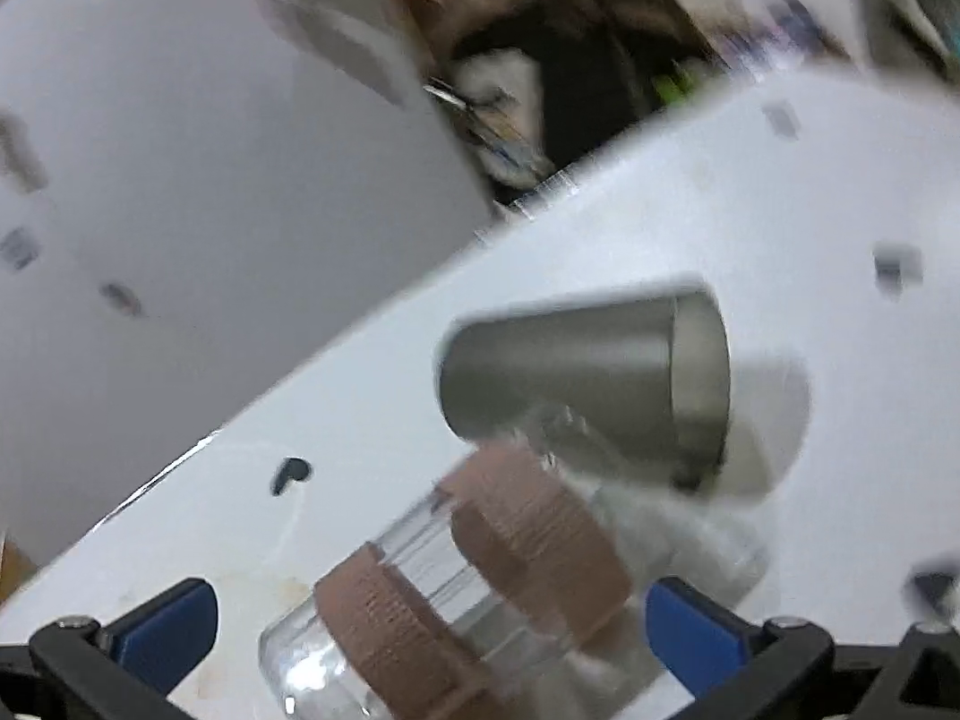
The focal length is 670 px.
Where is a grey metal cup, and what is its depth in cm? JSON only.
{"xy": [638, 368], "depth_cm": 21.9}
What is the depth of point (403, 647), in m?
0.184
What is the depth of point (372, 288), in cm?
109.6
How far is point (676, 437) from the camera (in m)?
0.221
